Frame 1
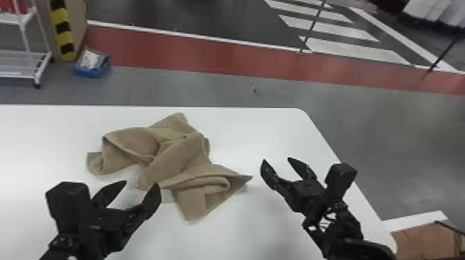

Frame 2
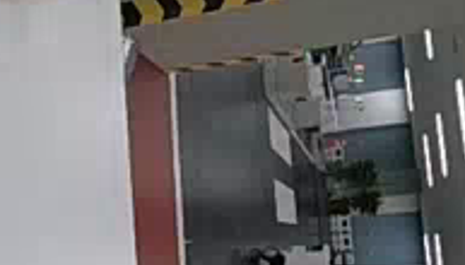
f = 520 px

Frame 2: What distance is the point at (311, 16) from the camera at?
2.46 metres

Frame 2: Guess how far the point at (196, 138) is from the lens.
3.54 metres

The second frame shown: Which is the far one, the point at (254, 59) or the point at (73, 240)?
The point at (254, 59)

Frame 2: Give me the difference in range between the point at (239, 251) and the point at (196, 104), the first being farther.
0.82 metres

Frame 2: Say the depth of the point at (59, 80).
0.42 metres

